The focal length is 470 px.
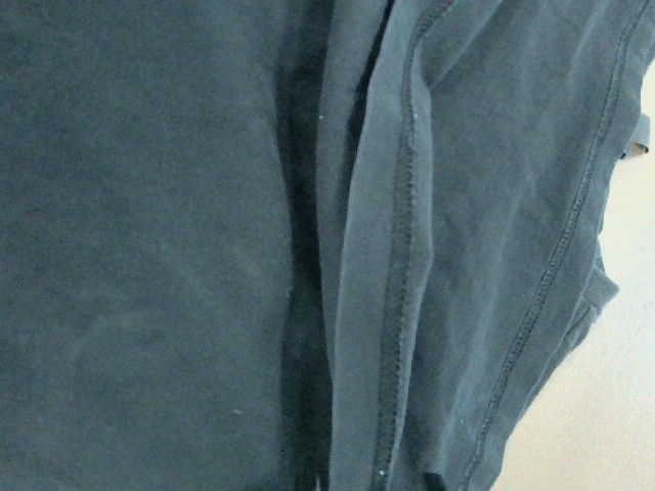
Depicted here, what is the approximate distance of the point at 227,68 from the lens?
155mm

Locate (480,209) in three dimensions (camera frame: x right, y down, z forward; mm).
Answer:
(65, -15, 202)

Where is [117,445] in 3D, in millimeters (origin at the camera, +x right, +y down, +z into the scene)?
(-61, 59, 137)

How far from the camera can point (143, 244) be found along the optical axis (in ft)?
0.47

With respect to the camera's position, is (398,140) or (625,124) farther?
(625,124)

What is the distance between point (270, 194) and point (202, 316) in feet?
0.15

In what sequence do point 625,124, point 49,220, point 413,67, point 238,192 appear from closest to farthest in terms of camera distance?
point 49,220, point 238,192, point 413,67, point 625,124

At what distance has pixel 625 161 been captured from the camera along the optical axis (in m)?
0.24

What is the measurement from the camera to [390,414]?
0.528 feet

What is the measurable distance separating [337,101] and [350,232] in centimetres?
4.5

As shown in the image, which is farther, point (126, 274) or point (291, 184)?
point (291, 184)

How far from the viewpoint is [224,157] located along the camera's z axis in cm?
15.4

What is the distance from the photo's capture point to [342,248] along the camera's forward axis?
0.16 m

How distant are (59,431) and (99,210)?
0.206ft

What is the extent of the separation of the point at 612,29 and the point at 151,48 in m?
0.22

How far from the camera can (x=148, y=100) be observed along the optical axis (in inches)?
5.74

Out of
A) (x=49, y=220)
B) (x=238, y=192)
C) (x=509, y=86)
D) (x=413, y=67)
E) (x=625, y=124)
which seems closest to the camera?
(x=49, y=220)

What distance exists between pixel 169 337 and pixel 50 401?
3.5 cm

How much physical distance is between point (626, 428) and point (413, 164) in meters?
0.21

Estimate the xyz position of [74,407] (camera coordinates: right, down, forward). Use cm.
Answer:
(-7.2, 4.6, 13.3)

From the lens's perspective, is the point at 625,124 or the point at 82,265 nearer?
the point at 82,265

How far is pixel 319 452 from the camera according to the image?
172mm

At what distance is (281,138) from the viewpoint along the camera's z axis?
0.16 meters
